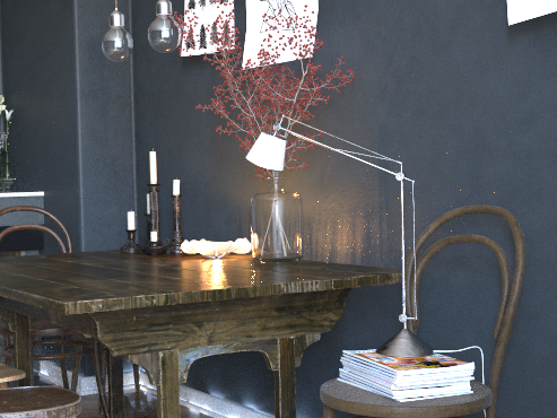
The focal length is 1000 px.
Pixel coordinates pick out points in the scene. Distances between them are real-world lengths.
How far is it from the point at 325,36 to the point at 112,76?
157 centimetres

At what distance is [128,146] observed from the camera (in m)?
4.85

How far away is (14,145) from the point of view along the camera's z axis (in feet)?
18.0

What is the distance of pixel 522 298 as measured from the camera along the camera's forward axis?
9.40ft

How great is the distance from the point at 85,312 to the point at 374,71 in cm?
141

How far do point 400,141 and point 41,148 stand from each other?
8.11ft

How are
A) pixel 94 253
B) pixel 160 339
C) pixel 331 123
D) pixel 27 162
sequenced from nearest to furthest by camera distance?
pixel 160 339, pixel 331 123, pixel 94 253, pixel 27 162

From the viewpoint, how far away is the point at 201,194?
434cm

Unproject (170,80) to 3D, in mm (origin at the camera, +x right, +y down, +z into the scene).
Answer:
(-495, -585, 4545)

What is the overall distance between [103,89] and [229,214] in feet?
3.53

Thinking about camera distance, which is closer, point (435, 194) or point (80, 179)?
point (435, 194)

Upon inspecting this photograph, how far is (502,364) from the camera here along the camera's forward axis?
8.79ft

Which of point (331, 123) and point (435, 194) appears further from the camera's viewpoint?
point (331, 123)

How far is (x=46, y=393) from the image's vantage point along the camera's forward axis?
288 cm

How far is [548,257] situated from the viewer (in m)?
2.78

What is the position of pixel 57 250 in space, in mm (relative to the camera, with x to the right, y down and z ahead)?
(-1120, 209, 4993)

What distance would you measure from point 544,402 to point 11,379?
167 centimetres

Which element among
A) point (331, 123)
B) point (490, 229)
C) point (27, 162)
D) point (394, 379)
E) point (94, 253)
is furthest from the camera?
point (27, 162)

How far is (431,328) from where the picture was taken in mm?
3174

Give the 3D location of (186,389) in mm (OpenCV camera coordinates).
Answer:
(-410, 807, 4468)

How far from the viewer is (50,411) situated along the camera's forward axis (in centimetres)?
268

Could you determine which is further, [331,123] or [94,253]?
[94,253]

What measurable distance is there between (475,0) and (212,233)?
1.71 meters
